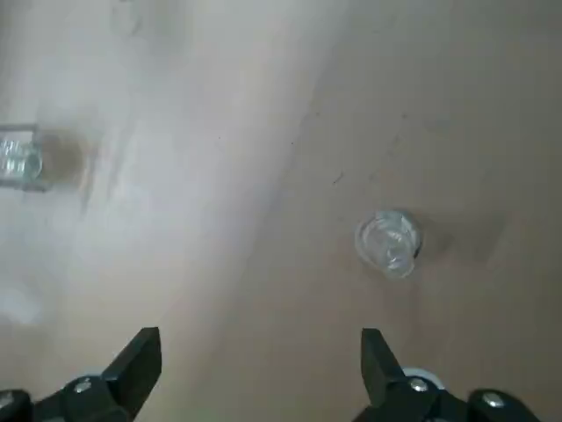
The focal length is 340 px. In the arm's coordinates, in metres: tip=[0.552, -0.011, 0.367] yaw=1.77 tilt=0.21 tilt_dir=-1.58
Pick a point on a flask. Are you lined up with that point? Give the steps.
Flask: pixel (389, 242)
Going straight down, the gripper lands at: (326, 230)
Gap right in the image ≈ 0.092 m
Gap up in the image ≈ -0.015 m
Image right, in the arm's axes = (cos(yaw), sin(yaw)) = (cos(1.77), sin(1.77)) = (-0.198, 0.980)
Image up, in the arm's axes = (-sin(yaw), cos(yaw)) = (-0.980, -0.198)
Move = gap right · image right + gap up · image up = 0.092 · (-0.198, 0.980) + (-0.015) · (-0.980, -0.198) = (-0.004, 0.093) m
Target = tip + move = (0.552, -0.011) + (-0.004, 0.093) = (0.548, 0.082) m
Distance to move = √((-0.004)² + 0.093²) = 0.093 m
Lined up (within 0.02 m)? 0.093 ≥ 0.02, so no
